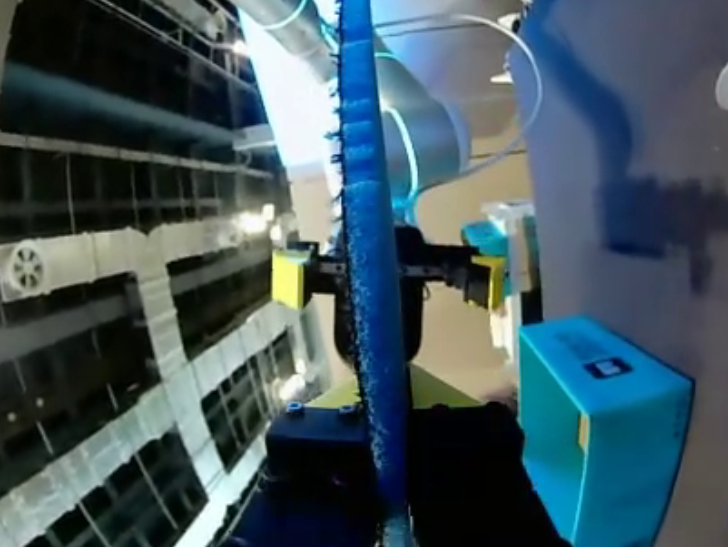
How much depth separates the spot at pixel column 543, row 451 from the spot at pixel column 97, row 268? (Unit: centimetres) Round it. 280
The spot at pixel column 665, row 467 from the spot at pixel column 216, row 248, distance? (Unit: centimetres) Round it. 562
Depth to the spot at pixel column 216, row 248, please. (Unit: centimetres) Round it. 532
Which object has the greater depth, the spot at pixel column 534, row 48 or the spot at pixel column 665, row 467? spot at pixel column 534, row 48
